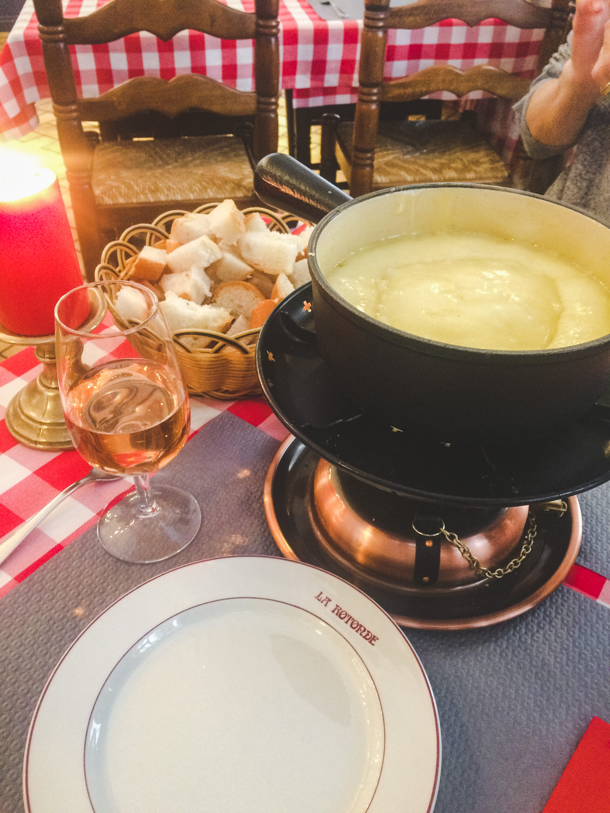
what is distance of the white bread at [193, 315] to the camera About 594 mm from the camera.
